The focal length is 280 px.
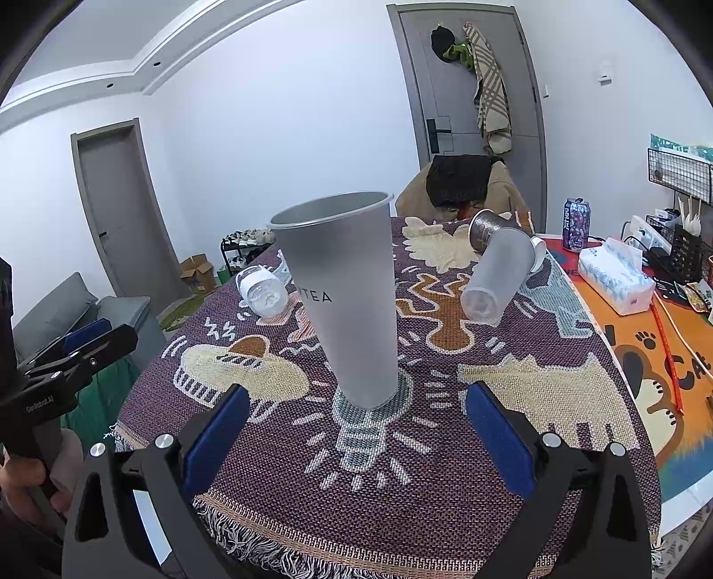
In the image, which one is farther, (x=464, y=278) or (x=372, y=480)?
(x=464, y=278)

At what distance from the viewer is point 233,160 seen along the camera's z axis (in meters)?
1.85

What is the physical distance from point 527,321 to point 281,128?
203.8cm

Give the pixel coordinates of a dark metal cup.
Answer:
(488,230)

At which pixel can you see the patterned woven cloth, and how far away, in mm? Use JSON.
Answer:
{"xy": [401, 490], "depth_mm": 176}

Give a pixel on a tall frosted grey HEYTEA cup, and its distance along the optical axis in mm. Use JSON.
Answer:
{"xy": [347, 303], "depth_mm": 179}

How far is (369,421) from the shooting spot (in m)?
0.24

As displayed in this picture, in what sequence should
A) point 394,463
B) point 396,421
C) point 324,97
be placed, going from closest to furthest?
1. point 394,463
2. point 396,421
3. point 324,97

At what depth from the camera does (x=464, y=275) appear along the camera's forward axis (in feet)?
1.43

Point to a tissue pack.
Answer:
(617, 276)

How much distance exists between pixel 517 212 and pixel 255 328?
0.62 m

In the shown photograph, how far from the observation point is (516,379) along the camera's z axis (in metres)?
0.23

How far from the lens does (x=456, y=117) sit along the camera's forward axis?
4.459ft

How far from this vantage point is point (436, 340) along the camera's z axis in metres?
0.32

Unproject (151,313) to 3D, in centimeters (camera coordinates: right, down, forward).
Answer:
(-124.9, 5.0, 132.5)

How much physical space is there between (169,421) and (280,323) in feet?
0.74

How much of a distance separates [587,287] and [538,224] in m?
1.61

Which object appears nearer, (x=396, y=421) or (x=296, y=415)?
(x=396, y=421)

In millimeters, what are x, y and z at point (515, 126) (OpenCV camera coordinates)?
(1024, -1153, 1259)

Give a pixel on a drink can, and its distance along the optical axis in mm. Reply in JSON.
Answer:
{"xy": [576, 223], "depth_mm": 414}

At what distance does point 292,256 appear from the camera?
16.3 cm

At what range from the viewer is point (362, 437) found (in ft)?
0.74
